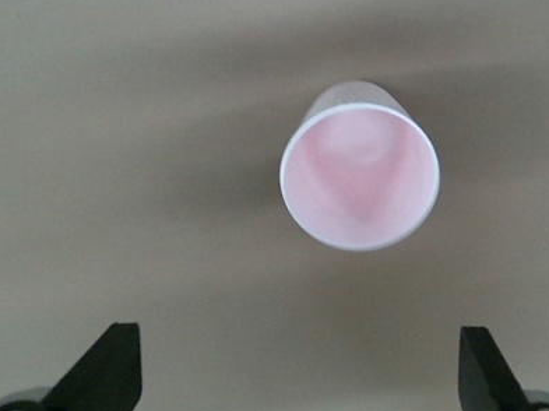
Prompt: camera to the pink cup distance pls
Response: 33.8 centimetres

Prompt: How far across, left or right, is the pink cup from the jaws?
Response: Right: 2.3 centimetres

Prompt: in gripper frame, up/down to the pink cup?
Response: Up: 2.5 centimetres

